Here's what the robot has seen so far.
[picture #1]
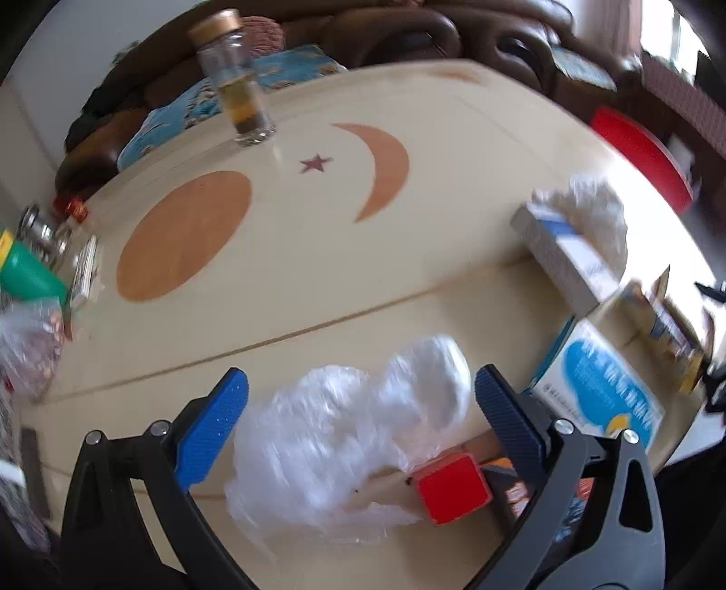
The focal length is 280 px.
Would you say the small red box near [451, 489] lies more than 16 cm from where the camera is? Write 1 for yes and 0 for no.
0

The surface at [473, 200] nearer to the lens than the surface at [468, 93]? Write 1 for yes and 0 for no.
1

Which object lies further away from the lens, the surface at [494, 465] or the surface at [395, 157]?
the surface at [395, 157]

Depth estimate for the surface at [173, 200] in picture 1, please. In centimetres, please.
about 29.9 cm

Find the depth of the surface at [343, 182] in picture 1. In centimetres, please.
about 25.5 cm

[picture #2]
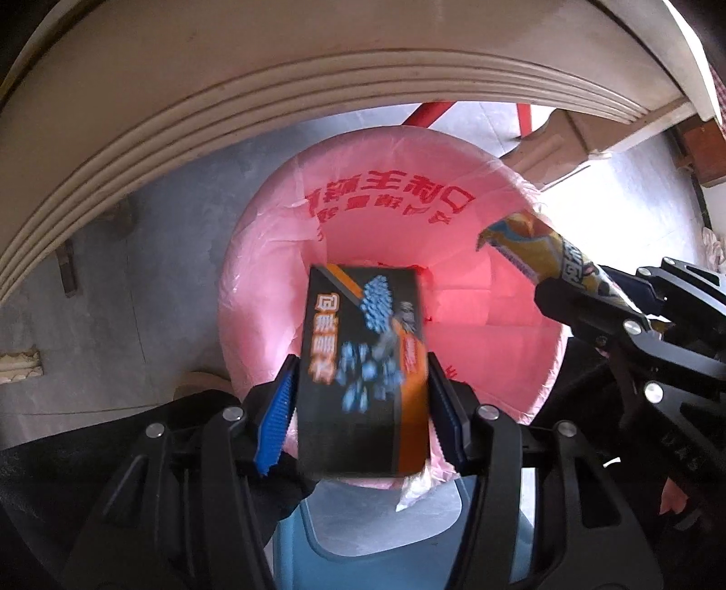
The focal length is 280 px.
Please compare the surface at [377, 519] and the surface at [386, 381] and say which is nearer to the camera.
the surface at [386, 381]

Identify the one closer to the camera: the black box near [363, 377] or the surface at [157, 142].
the surface at [157, 142]

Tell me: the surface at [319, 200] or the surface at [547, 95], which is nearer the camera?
the surface at [547, 95]

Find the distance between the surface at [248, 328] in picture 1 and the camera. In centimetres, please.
about 18.8 cm

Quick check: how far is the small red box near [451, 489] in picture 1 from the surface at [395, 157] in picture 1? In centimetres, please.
about 28.6 cm

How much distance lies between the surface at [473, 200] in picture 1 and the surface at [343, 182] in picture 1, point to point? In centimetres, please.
about 12.3 cm

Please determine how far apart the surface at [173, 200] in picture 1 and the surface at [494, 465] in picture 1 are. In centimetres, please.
about 42.8 cm

